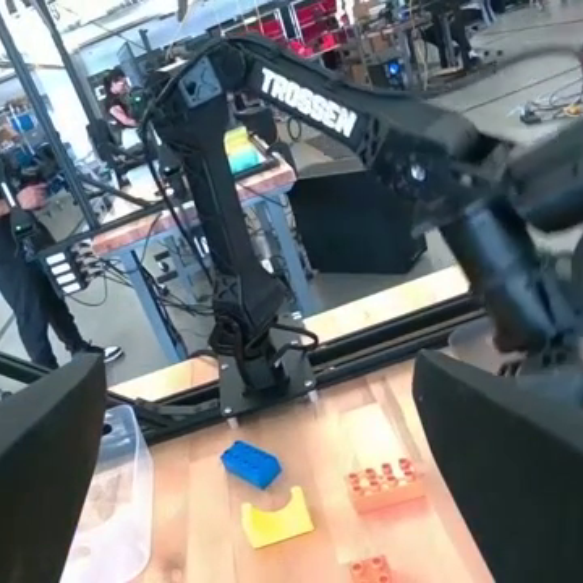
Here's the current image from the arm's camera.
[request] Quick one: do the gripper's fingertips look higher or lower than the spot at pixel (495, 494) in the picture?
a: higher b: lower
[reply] a
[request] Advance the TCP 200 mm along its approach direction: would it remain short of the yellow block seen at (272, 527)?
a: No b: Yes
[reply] b
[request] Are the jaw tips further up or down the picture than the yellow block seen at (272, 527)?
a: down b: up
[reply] b
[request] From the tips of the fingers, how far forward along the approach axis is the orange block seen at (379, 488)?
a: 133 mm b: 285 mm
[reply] b
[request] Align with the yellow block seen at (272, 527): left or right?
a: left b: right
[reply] b
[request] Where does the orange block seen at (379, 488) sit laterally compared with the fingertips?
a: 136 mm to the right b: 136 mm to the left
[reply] a
